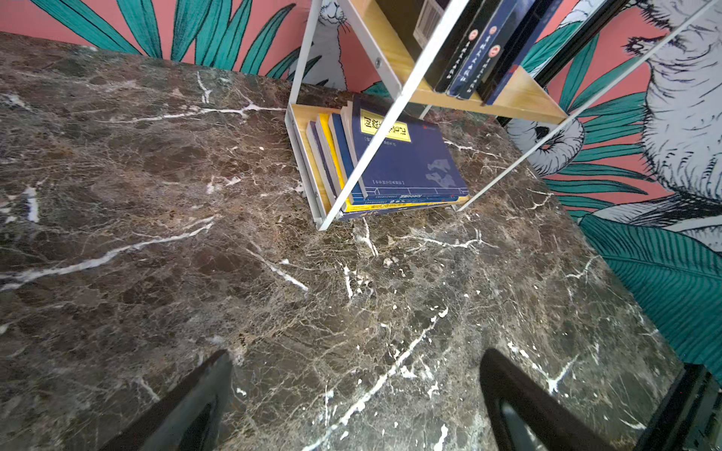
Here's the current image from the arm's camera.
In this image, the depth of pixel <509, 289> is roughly 43.3 centimetres.
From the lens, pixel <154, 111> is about 34.2 centimetres away.
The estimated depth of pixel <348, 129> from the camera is 33.3 centimetres.
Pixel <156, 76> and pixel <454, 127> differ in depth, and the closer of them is pixel <156, 76>.
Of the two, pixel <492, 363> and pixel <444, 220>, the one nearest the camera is pixel <492, 363>.
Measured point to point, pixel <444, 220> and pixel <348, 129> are 24.0 centimetres apart.
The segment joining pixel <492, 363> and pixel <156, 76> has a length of 50.2 centimetres.
